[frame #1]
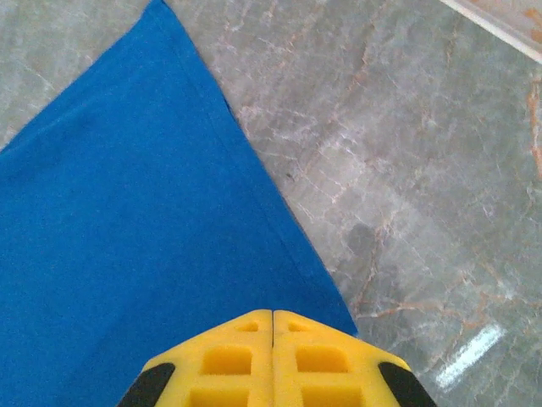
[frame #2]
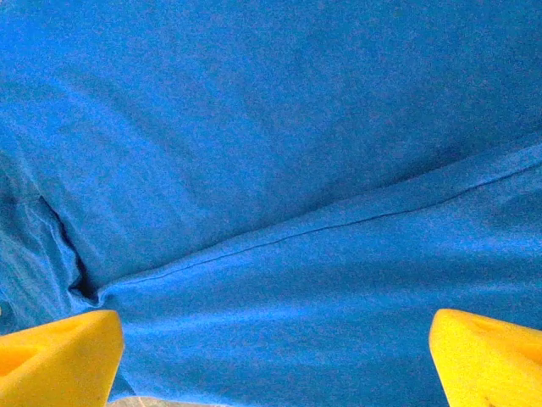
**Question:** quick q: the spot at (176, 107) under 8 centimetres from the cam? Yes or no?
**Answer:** no

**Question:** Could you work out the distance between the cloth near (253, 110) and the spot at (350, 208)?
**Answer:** 6.9 centimetres

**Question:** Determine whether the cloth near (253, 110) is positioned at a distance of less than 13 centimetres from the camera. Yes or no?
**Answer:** no

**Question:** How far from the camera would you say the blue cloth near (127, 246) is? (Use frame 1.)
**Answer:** 28.4 centimetres

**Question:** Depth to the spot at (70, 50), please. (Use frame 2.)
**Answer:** 22.7 centimetres

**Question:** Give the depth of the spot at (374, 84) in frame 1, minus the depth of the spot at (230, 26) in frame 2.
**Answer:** 8.4 centimetres

